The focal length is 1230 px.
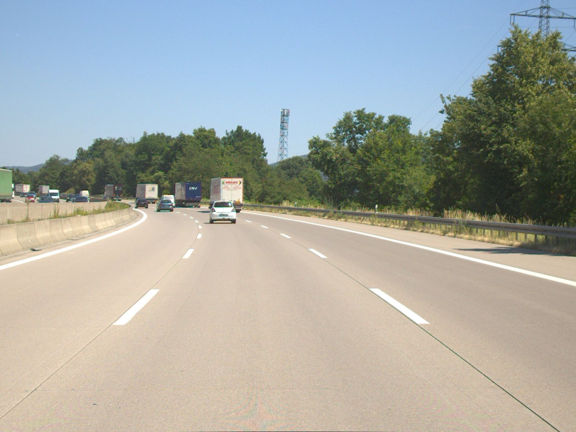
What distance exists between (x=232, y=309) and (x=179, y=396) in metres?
7.77

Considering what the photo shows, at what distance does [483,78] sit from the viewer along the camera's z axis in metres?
65.0

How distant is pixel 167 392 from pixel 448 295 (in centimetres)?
1065

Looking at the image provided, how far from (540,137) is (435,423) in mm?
48143

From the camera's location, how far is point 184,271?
26515 mm

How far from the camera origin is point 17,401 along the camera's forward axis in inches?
370

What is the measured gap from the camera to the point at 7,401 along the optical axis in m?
9.38

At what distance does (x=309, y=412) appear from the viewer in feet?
29.5

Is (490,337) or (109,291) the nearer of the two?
(490,337)

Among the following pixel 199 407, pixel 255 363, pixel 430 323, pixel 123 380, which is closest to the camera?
pixel 199 407

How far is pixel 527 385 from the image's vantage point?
10.3 m

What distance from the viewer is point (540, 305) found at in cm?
1795

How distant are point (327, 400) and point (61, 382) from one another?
2.37 m

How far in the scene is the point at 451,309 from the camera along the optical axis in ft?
57.3

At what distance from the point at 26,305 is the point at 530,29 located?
49.1 meters

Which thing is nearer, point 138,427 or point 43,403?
point 138,427

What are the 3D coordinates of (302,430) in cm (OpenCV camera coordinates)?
(10, 142, 824)

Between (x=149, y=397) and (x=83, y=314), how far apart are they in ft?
23.1

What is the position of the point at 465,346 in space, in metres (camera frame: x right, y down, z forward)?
(1.86, 1.36, 12.95)

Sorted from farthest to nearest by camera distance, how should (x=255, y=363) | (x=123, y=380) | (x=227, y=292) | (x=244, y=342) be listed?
(x=227, y=292) > (x=244, y=342) > (x=255, y=363) > (x=123, y=380)

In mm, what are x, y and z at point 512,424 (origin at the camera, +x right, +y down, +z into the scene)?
(1541, 1422, 8474)

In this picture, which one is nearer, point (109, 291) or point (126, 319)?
point (126, 319)

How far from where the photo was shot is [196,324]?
15256 millimetres
